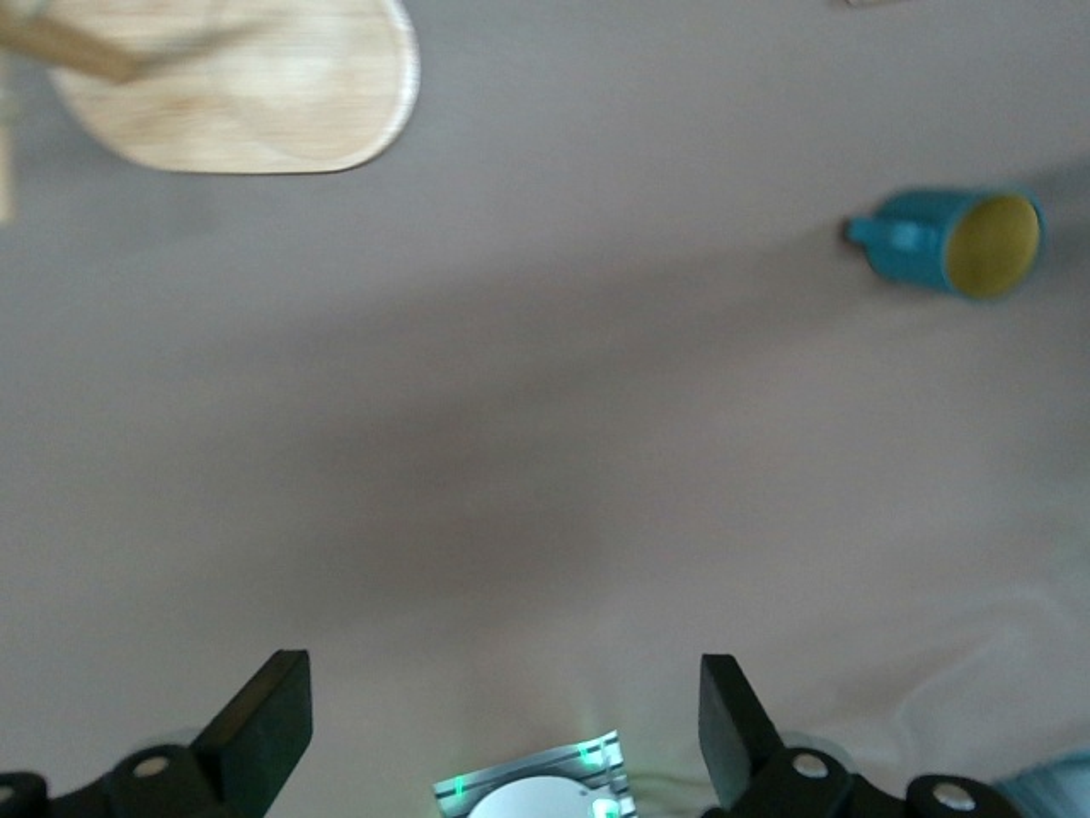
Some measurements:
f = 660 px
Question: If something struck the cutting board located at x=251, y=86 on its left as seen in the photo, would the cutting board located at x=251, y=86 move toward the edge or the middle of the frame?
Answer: The middle.

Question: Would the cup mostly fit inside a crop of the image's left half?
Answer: No.

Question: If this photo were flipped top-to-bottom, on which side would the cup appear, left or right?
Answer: Right.

